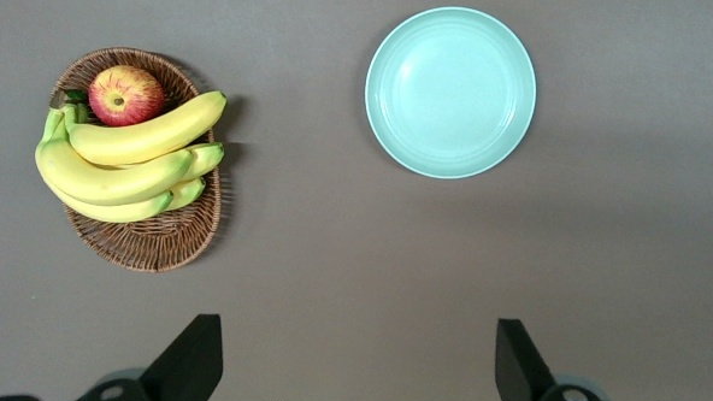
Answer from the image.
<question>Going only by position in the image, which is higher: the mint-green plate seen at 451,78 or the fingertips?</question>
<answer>The mint-green plate seen at 451,78.</answer>
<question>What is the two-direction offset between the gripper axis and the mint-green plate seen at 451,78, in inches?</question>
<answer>Right 3in; up 5in.</answer>
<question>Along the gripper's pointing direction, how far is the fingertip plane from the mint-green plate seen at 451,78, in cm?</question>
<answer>41cm.</answer>
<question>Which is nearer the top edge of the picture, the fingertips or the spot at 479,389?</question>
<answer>The fingertips.</answer>
